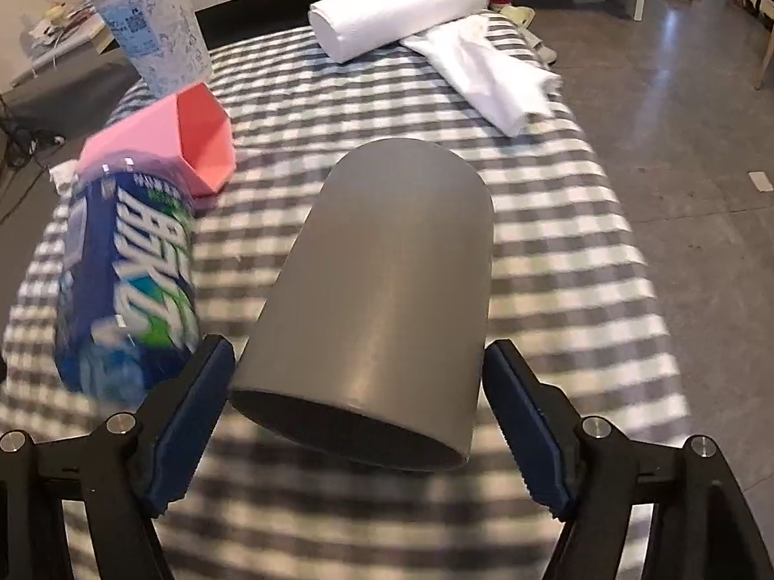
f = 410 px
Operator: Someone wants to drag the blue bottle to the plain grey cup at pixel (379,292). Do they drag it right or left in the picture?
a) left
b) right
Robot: b) right
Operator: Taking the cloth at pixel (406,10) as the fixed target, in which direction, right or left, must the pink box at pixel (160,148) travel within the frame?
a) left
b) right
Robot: b) right
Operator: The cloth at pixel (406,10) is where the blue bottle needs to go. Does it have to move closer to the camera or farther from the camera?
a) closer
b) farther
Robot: b) farther
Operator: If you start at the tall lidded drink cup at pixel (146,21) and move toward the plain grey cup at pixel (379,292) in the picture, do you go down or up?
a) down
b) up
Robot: a) down
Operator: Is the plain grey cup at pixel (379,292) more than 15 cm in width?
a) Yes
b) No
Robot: b) No
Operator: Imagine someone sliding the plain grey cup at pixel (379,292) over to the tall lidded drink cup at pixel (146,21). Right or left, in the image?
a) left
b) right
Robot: a) left
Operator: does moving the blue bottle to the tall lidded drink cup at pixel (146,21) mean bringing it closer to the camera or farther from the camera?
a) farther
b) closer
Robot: a) farther
